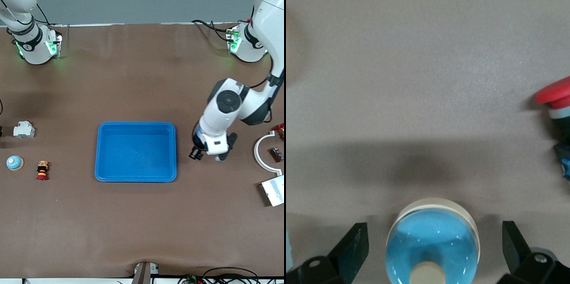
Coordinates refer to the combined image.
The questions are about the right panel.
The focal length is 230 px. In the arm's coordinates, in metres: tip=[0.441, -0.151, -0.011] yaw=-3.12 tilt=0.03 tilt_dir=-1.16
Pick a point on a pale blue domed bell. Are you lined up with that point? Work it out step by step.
Pale blue domed bell: at (431, 244)
Where the gripper would land: (434, 226)
Gap right in the picture: about 0.001 m
Gap up in the picture: about 0.003 m
Picture right, in the arm's axes = (cos(yaw), sin(yaw)) = (cos(-3.12), sin(-3.12)) = (-1.000, -0.022)
Picture up, in the arm's axes = (-sin(yaw), cos(yaw)) = (0.022, -1.000)
Move = gap right * picture right + gap up * picture up = 0.001 * (-1.000, -0.022) + 0.003 * (0.022, -1.000) = (-0.001, -0.003) m
New position = tip + move = (0.441, -0.151) + (-0.001, -0.003) = (0.440, -0.154) m
Length of the move = sqrt((-0.001)^2 + (-0.003)^2) = 0.003 m
Lined up (within 0.02 m)? 0.003 < 0.02, so yes
